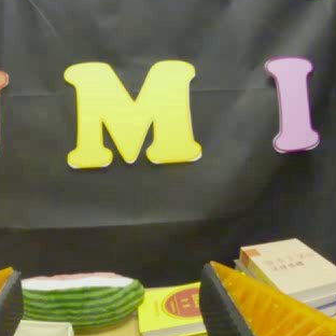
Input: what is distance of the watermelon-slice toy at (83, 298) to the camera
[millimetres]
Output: About 619 millimetres from the camera.
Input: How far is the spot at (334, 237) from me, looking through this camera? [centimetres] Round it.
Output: Somewhere near 105 centimetres.
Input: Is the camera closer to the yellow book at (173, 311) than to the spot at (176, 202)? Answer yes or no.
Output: Yes
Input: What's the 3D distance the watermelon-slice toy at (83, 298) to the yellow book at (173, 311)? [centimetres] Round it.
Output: roughly 20 centimetres
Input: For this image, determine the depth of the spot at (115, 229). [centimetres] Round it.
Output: The spot at (115, 229) sits about 90 centimetres away.
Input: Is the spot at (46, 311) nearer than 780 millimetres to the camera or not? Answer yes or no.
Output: Yes
